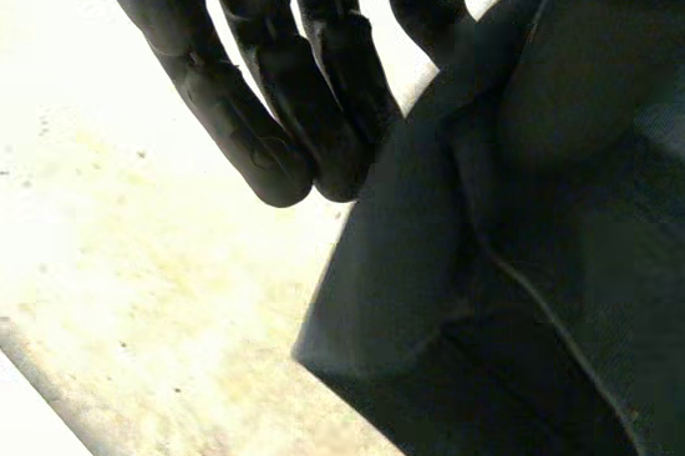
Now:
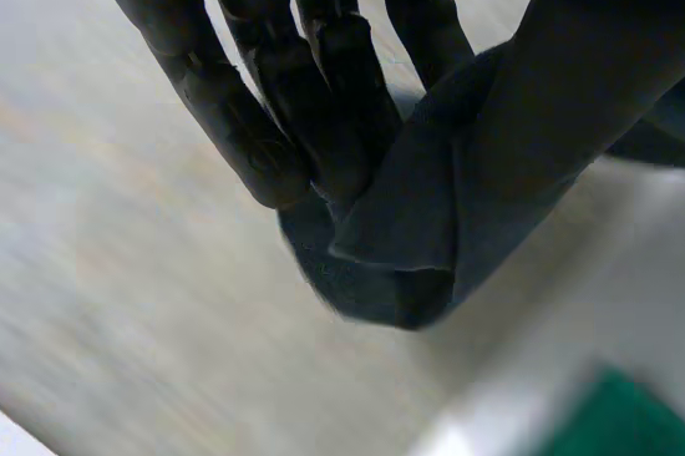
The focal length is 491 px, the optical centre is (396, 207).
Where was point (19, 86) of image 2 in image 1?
[180, 244]
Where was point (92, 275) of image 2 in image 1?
[220, 399]
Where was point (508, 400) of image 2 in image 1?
out of view
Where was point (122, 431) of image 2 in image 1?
out of view
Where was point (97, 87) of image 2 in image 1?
[237, 246]
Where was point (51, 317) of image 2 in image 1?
[185, 432]
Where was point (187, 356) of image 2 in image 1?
out of view
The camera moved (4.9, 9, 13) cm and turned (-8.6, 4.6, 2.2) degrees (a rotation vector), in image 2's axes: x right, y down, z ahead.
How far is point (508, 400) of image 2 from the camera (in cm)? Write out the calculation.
Same point in image 1: out of view, so can't triangulate
Depth by eye ≈ 53.4 cm
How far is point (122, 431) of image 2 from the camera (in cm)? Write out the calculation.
Same point in image 1: out of view, so can't triangulate
Depth by eye ≈ 50.6 cm
